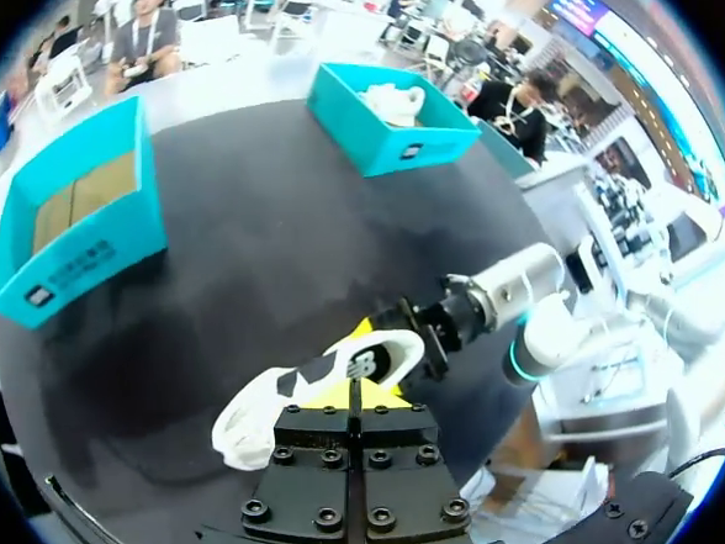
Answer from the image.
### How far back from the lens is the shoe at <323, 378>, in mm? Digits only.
272

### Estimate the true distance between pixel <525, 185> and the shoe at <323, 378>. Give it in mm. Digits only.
3064

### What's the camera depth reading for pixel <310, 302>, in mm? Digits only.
395

